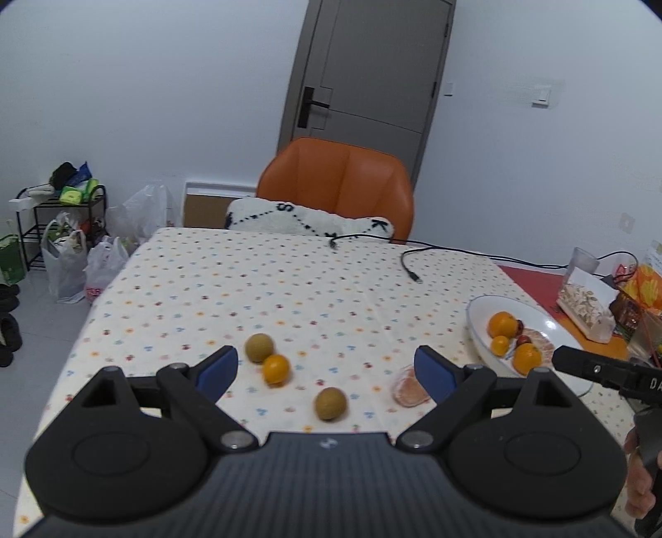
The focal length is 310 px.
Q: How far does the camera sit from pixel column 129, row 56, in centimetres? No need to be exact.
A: 109 cm, roughly.
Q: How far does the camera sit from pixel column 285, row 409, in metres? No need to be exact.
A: It's about 0.23 m away.
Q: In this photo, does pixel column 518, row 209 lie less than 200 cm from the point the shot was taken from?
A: yes
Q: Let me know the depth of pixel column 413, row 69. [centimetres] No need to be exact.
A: Roughly 149 cm.
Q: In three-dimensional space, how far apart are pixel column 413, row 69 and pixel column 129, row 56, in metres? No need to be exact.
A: roughly 1.64 m
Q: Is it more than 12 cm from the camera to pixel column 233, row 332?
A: yes
